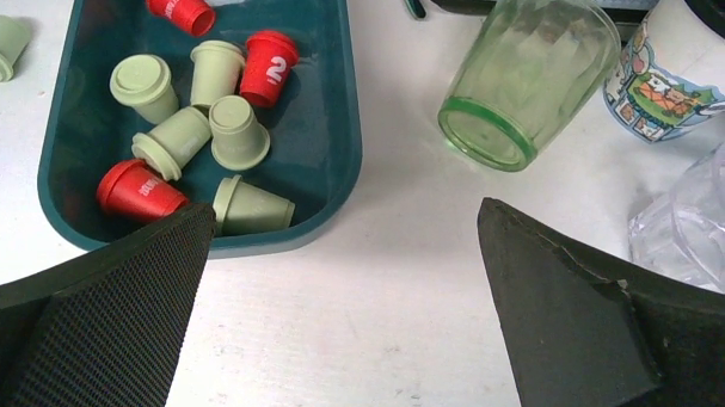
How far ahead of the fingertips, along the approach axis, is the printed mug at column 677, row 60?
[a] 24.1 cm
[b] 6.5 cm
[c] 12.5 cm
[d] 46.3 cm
[c] 12.5 cm
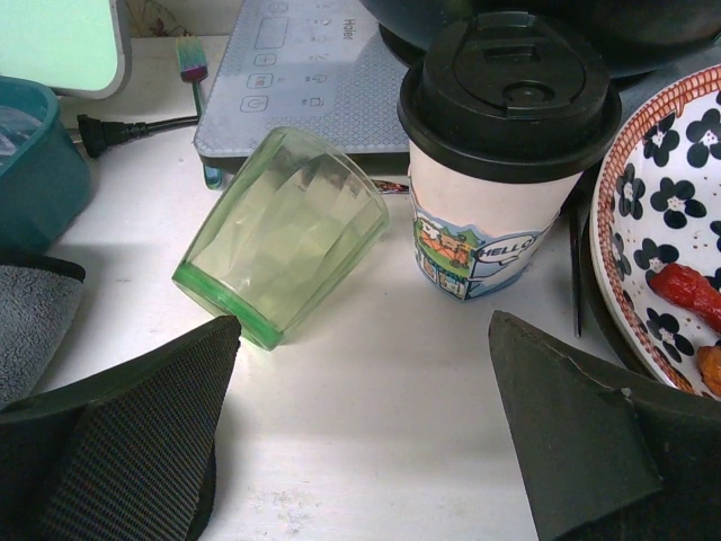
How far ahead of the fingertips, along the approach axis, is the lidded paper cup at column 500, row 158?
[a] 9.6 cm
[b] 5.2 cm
[b] 5.2 cm
